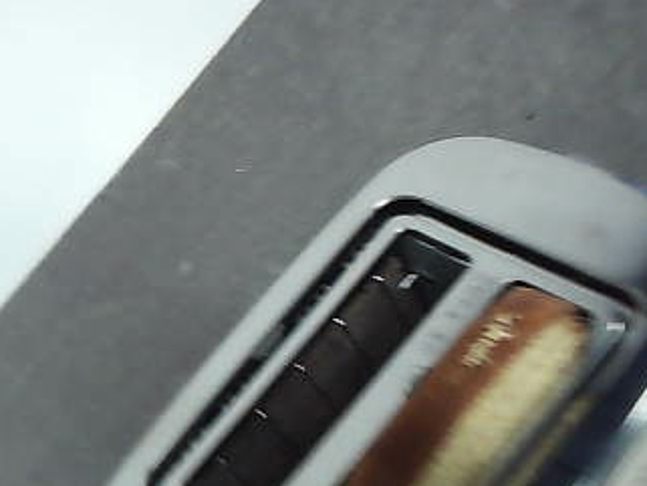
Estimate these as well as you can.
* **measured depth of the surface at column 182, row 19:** 75.4 cm
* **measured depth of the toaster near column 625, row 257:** 33.9 cm
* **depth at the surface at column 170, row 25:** 74.7 cm
